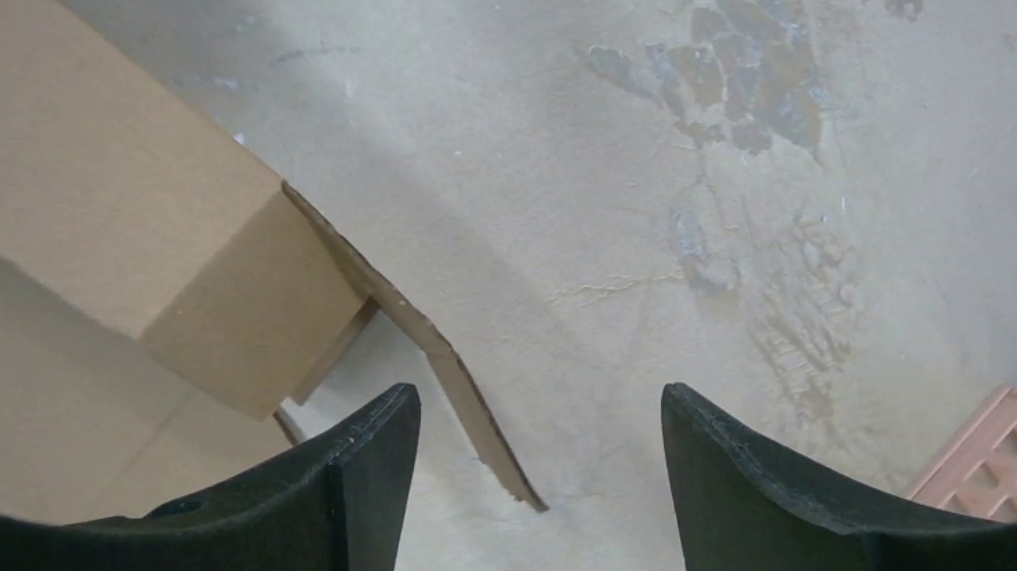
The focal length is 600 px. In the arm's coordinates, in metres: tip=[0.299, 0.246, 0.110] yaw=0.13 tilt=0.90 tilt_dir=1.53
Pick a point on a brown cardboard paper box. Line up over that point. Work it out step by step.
Brown cardboard paper box: pixel (166, 295)
Where the gripper would land: (490, 365)
Error right in the picture ≈ -0.083 m
Error up in the picture ≈ 0.023 m
Picture right, in the arm's axes = (cos(yaw), sin(yaw)) = (cos(0.13), sin(0.13)) = (0.992, 0.130)
Picture up, in the arm's axes = (-sin(yaw), cos(yaw)) = (-0.130, 0.992)
Move = error right × picture right + error up × picture up = -0.083 × (0.992, 0.130) + 0.023 × (-0.130, 0.992) = (-0.085, 0.012) m
New position = tip + move = (0.299, 0.246) + (-0.085, 0.012) = (0.214, 0.258) m
Length of the move = √((-0.085)² + 0.012²) = 0.086 m
Lined up before moving (within 0.02 m)? 0.086 ≥ 0.02, so no
